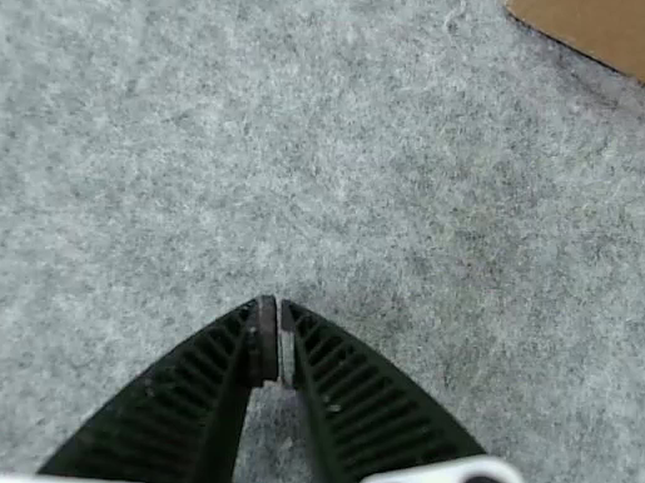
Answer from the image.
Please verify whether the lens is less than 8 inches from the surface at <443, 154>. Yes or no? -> Yes.
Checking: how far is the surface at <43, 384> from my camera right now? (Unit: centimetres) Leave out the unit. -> 12.7
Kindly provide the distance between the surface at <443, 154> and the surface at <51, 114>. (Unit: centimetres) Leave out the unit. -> 10.4
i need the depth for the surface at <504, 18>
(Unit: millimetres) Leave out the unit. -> 174
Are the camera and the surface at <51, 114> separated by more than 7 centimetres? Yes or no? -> Yes.
